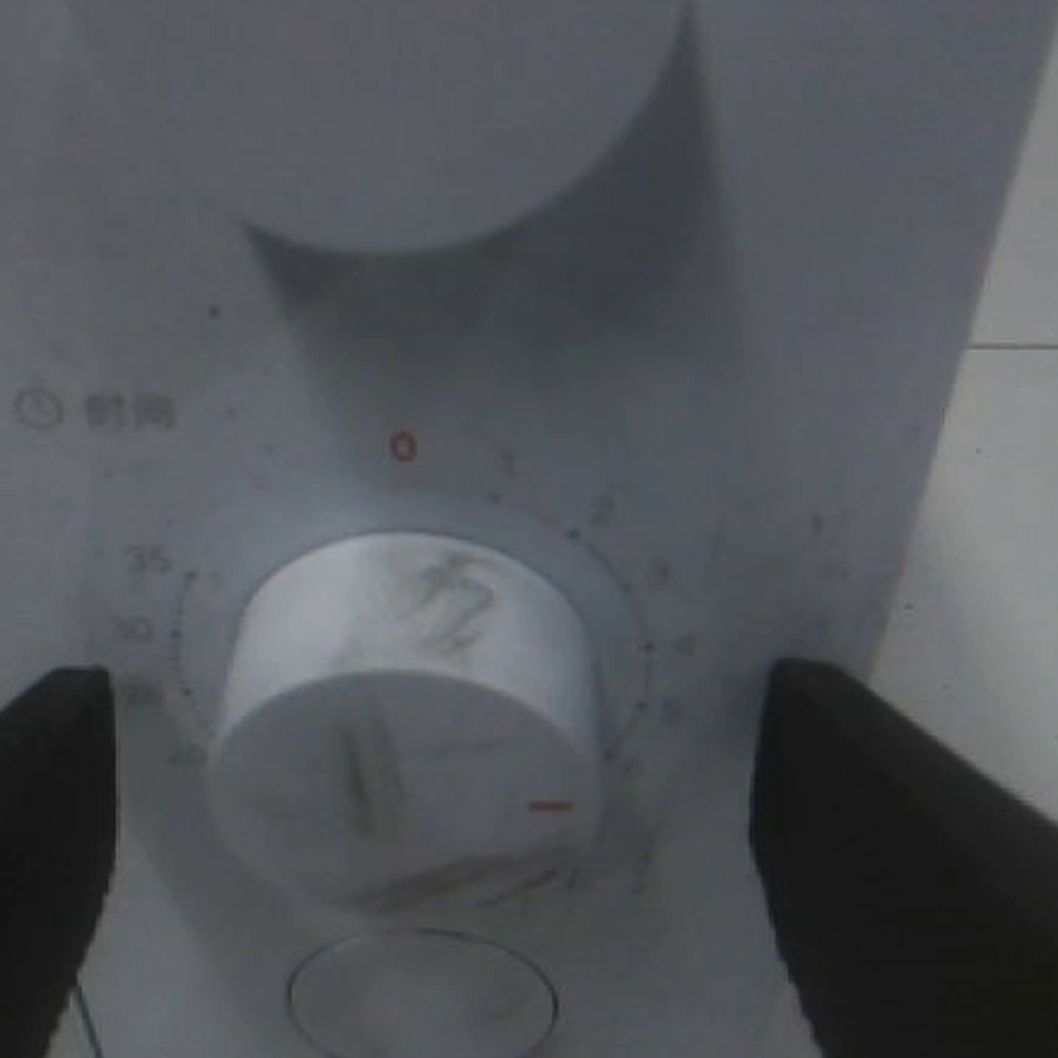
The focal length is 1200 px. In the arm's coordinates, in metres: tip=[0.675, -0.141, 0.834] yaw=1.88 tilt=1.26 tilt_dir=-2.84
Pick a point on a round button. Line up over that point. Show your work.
Round button: at (425, 1006)
Spot straight below the gripper: (437, 749)
Error right in the picture ≈ 0.000 m
Error up in the picture ≈ 0.002 m
Picture right, in the arm's axes = (cos(yaw), sin(yaw)) = (cos(1.88), sin(1.88)) = (-0.304, 0.953)
Picture up, in the arm's axes = (-sin(yaw), cos(yaw)) = (-0.953, -0.304)
Move = error right * picture right + error up * picture up = 0.000 * (-0.304, 0.953) + 0.002 * (-0.953, -0.304) = (-0.002, -0.001) m
Target = tip + move = (0.675, -0.141) + (-0.002, -0.001) = (0.673, -0.142) m
Length of the move = sqrt((-0.002)^2 + (-0.001)^2) = 0.002 m
Lined up to begin with (within 0.02 m)? 0.002 < 0.02, so yes
